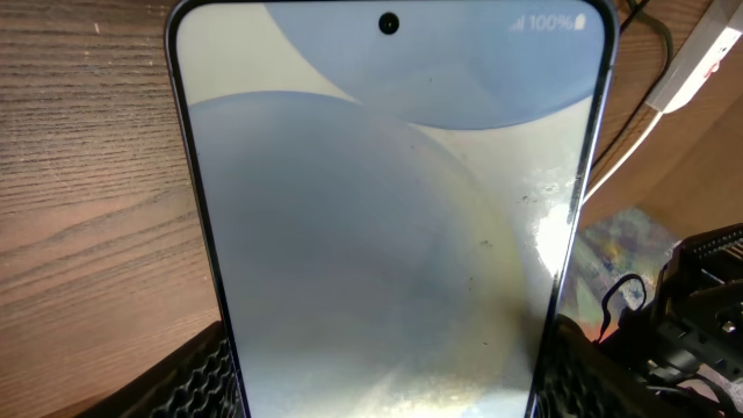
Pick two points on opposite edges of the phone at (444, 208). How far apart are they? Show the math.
True size ≈ 7.7 cm
Endpoints: (199, 208), (578, 208)
Apparent size = 578 - 199 = 379 px
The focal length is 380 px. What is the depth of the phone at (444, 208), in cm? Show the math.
Distance = focal length · true size / apparent size = 380 · 7.7 / 379 = 7.7 cm
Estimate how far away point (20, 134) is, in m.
0.142
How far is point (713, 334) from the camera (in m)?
0.265
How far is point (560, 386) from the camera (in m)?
0.083
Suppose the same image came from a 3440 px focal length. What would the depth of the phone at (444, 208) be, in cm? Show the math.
Distance = focal length · true size / apparent size = 3440 · 7.7 / 379 = 69.9 cm
